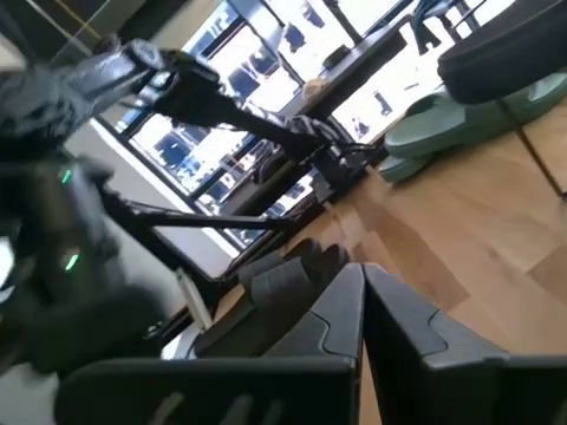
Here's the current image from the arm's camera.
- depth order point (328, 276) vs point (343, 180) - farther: point (343, 180)
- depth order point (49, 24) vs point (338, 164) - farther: point (49, 24)
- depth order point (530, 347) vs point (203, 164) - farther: point (203, 164)
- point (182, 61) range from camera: 47 centimeters
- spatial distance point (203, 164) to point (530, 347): 343 centimeters
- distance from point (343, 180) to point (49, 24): 332 centimeters
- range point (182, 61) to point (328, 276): 32 centimeters
